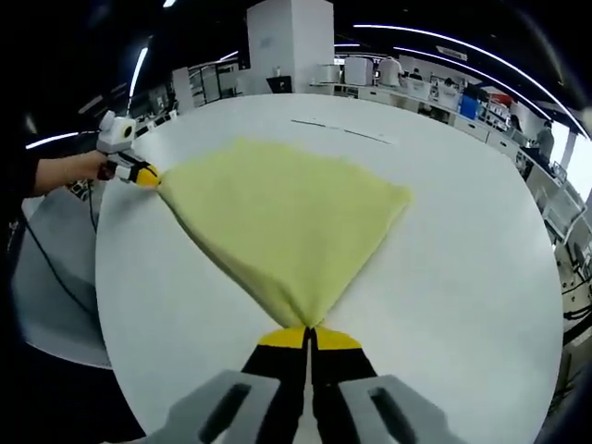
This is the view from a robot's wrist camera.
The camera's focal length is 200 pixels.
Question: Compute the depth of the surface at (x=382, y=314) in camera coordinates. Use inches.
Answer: Depth: 5.1 in.

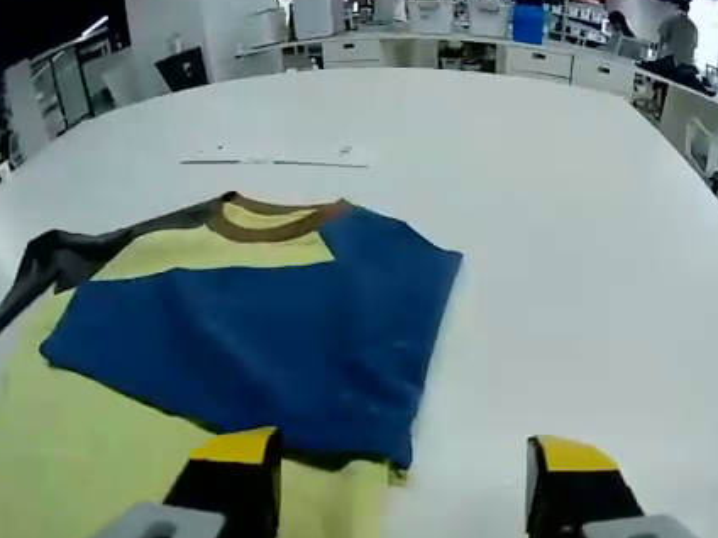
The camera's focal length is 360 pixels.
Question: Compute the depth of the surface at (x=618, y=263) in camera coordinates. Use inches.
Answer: Depth: 8.7 in.

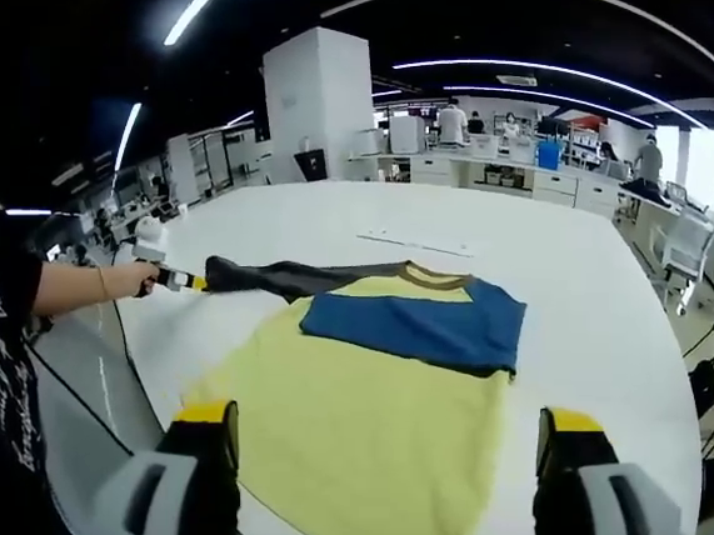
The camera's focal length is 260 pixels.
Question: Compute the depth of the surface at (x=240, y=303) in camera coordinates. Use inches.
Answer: Depth: 18.0 in.

